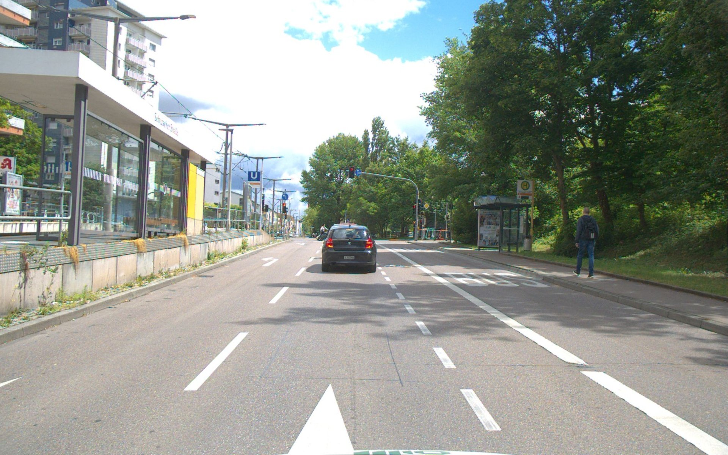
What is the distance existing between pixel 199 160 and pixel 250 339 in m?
13.2

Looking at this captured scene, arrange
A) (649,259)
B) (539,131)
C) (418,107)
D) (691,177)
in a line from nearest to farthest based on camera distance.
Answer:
(691,177), (649,259), (539,131), (418,107)

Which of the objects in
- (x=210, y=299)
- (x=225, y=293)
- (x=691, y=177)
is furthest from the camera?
(x=691, y=177)

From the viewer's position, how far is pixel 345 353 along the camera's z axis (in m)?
7.16

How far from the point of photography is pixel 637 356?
7403mm

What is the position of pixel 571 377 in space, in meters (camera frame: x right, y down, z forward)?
(2.09, 1.52, 6.33)

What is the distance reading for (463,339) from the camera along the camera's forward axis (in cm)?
806

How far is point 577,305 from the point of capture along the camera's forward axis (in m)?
12.1

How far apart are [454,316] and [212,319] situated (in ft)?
12.9

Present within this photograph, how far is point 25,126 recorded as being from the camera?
47.9 m

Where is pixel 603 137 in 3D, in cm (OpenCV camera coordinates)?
(1075, -379, 2814)

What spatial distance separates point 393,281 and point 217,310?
639 cm

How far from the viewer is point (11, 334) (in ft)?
24.9

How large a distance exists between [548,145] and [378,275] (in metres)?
12.8

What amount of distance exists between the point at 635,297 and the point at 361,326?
647 cm

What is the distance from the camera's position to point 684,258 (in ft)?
71.8

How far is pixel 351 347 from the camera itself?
757 cm

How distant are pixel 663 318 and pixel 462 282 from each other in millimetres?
6317

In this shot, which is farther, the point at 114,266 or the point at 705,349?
the point at 114,266

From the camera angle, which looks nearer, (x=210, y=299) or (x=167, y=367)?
(x=167, y=367)

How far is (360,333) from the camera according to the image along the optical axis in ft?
28.0

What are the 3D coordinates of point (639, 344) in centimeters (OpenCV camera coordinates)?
(357, 153, 810)

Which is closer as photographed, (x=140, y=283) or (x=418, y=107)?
(x=140, y=283)
